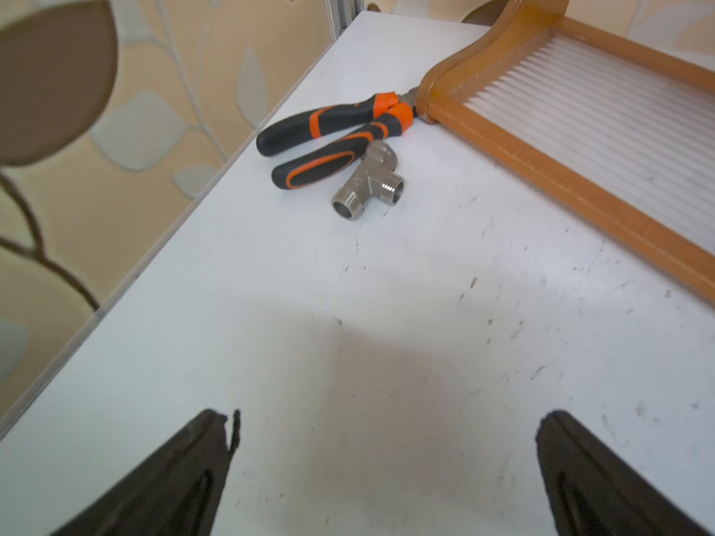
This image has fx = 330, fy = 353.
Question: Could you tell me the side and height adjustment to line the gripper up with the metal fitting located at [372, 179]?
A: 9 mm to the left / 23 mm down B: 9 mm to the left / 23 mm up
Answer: B

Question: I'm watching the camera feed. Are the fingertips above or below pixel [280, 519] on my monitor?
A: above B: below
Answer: A

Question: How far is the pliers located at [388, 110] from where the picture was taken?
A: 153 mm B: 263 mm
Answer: B

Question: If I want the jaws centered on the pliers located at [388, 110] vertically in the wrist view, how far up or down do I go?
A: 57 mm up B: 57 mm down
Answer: A

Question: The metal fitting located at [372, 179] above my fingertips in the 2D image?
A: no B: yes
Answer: B

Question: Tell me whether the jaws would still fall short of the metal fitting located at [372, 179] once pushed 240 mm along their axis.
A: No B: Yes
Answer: A

